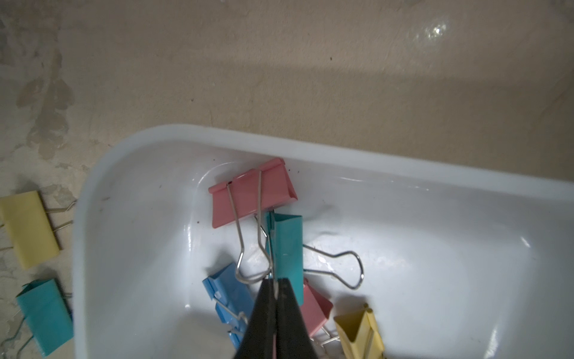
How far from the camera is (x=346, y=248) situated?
0.127 meters

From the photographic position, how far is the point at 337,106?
0.370 ft

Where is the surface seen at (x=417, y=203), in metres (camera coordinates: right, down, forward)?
(0.082, 0.016, 0.118)

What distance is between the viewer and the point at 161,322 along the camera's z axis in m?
0.129

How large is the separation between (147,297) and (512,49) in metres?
0.232

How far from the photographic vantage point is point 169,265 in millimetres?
128

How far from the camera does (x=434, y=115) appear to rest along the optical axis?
4.31 inches

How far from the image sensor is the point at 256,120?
0.118m

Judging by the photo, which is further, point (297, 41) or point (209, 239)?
point (209, 239)

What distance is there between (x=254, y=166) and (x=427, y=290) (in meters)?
0.131

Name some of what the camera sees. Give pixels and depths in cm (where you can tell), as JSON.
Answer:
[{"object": "teal clip", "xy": [288, 245], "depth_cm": 11.2}, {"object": "silver wire handle", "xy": [269, 269]}, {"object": "pink clip", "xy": [249, 199], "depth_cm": 11.5}, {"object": "shallow white storage box", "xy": [218, 133]}]

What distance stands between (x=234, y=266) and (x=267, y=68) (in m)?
0.117

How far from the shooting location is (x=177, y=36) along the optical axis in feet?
0.374

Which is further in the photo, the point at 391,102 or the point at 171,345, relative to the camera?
the point at 171,345

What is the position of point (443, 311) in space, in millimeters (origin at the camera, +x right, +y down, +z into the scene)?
(106, 82, 128)

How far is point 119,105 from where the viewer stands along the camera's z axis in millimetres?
124

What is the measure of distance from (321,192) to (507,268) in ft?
0.391
